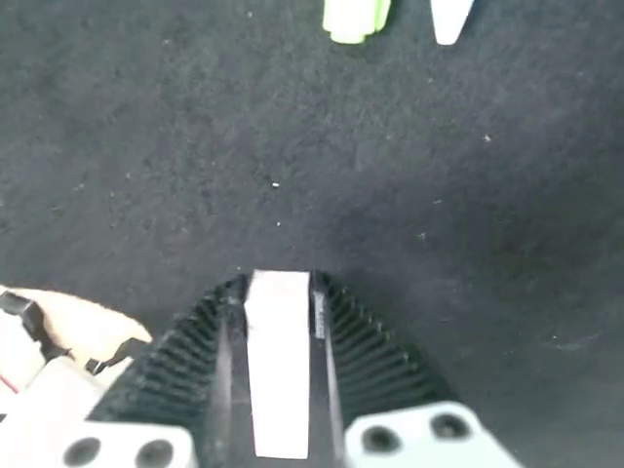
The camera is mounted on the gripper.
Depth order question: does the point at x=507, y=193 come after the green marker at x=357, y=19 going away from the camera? Yes
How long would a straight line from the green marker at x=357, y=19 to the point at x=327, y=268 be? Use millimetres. The distance is about 77mm.
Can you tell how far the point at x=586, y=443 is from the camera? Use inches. 6in, roughly.
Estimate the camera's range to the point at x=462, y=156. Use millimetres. The camera is 121mm from the point at x=462, y=156.
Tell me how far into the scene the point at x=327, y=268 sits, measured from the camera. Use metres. It's about 0.15m away.
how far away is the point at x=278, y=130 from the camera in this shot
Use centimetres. 13cm, roughly.
